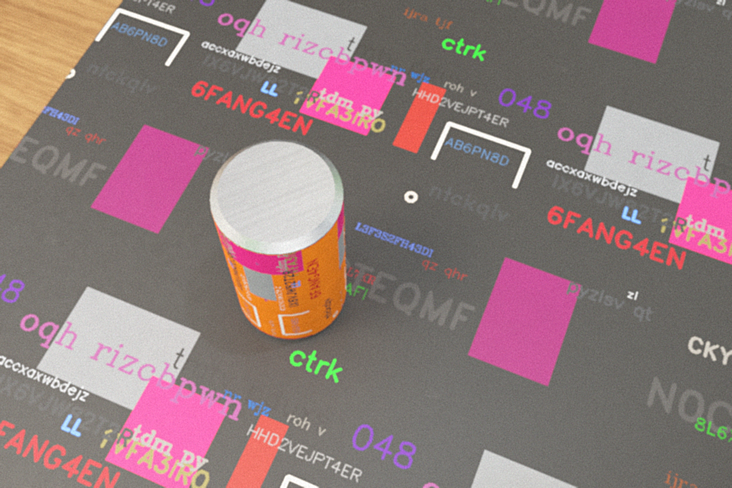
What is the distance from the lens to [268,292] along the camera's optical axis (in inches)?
17.76

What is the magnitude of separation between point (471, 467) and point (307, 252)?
6.44 inches

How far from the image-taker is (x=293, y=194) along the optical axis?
42.0 centimetres

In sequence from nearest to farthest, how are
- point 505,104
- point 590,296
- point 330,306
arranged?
point 330,306 < point 590,296 < point 505,104

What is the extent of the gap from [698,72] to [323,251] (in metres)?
0.341

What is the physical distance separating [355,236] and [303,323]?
0.265 feet

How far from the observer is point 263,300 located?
46.4 centimetres

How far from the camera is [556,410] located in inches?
19.54

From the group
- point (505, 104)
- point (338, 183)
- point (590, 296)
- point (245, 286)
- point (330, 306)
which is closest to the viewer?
point (338, 183)

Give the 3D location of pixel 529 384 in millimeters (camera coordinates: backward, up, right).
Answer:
(-503, -83, 96)

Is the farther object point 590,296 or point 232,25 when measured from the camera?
point 232,25

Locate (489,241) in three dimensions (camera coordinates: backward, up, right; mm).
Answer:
(-547, 2, 79)

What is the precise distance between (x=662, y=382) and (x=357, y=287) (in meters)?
0.190

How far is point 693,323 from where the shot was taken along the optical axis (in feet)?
1.712

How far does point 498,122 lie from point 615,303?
149 millimetres

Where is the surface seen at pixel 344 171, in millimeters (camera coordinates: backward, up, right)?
(-570, 49, -14)

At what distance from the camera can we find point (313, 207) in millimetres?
417

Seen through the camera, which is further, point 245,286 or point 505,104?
point 505,104

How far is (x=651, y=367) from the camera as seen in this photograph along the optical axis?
509 mm

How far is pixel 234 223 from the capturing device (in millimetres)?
412

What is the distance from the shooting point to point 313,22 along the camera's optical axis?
0.629 meters

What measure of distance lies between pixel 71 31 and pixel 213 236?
1.442 meters

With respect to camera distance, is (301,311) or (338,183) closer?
(338,183)
